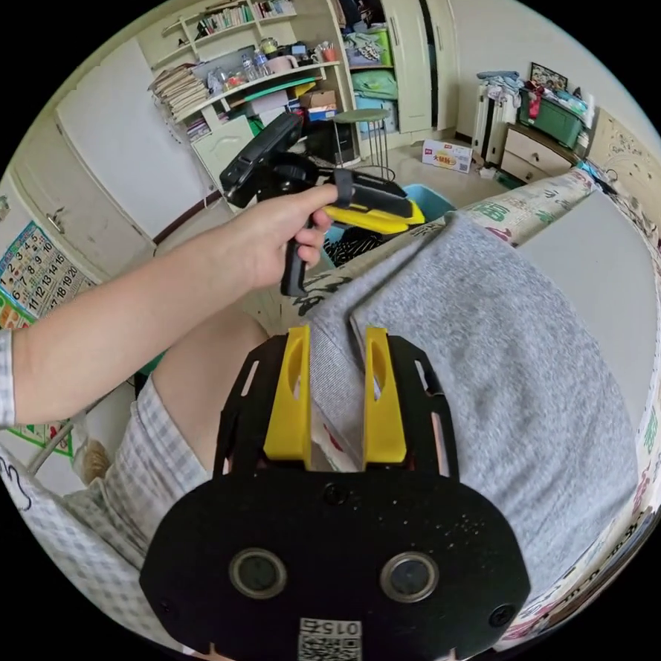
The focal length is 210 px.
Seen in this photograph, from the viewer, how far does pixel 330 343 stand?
0.274 m

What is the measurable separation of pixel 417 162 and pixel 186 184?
2372mm

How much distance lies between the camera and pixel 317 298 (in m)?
0.342

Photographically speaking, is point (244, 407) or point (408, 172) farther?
point (408, 172)

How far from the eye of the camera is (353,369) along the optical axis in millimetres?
259

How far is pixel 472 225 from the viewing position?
1.095 ft

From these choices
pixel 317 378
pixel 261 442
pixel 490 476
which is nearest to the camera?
pixel 261 442

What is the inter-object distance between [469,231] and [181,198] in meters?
2.740

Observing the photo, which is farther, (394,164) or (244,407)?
(394,164)

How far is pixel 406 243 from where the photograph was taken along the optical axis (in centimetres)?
35.6

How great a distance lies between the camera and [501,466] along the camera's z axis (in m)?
0.145

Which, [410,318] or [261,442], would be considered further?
[410,318]

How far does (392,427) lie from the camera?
0.214 feet

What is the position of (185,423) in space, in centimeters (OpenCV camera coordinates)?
(-19.0, 11.9, 22.2)

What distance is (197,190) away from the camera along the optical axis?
179.8 cm

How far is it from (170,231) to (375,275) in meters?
2.901

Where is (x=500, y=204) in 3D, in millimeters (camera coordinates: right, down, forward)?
(434, -331, 377)

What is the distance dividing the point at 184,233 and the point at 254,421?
8.724 ft

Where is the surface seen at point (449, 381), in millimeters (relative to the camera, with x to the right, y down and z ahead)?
(138, 59, 217)

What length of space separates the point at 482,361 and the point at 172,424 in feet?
1.315

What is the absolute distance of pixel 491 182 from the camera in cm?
117.7

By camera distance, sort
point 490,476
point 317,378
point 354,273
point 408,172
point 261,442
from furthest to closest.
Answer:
point 408,172
point 354,273
point 317,378
point 490,476
point 261,442

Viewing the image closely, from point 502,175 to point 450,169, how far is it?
47.4 centimetres
